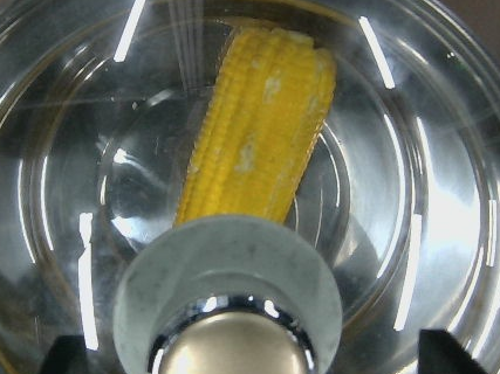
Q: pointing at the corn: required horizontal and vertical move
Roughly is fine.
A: 1 centimeter to the right, then 6 centimeters up
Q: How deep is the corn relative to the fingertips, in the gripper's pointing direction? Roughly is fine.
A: 7 centimeters
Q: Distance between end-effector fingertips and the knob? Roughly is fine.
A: 2 centimeters
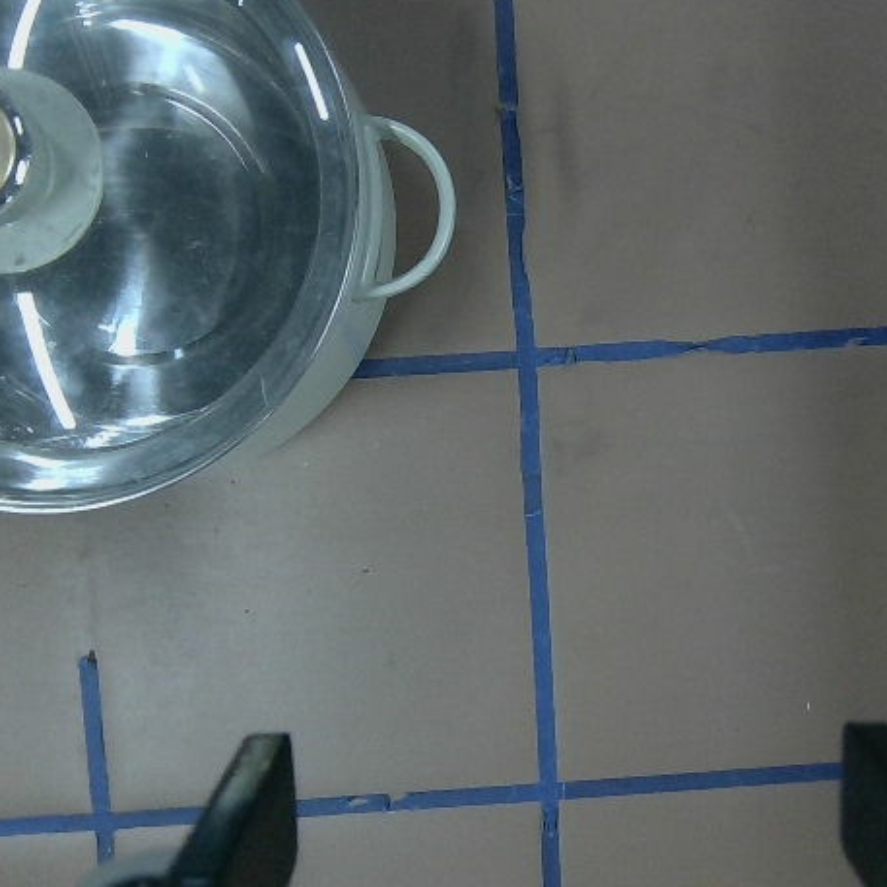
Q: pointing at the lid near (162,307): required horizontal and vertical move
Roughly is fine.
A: 16 centimeters to the left, then 9 centimeters up
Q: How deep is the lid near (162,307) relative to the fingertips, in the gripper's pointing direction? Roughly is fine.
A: 24 centimeters
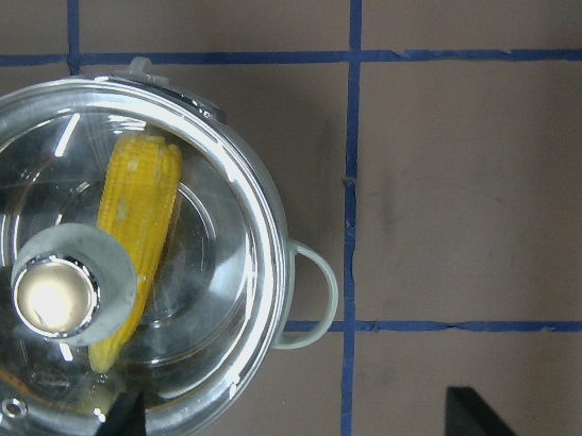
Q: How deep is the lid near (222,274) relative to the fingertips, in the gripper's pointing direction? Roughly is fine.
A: 24 centimeters
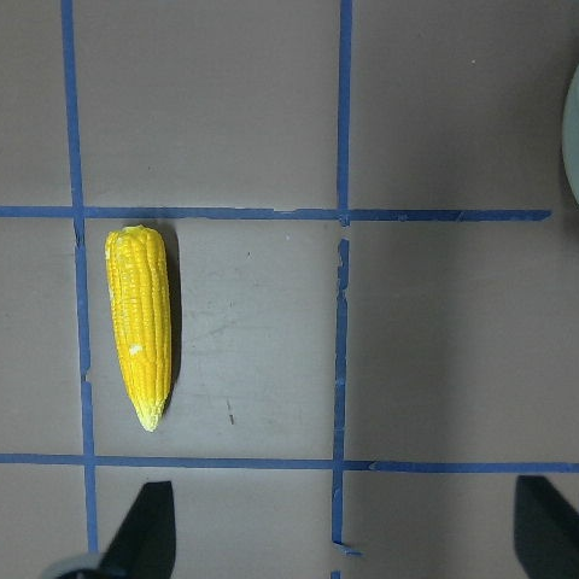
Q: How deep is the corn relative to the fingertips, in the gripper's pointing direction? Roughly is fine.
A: 32 centimeters
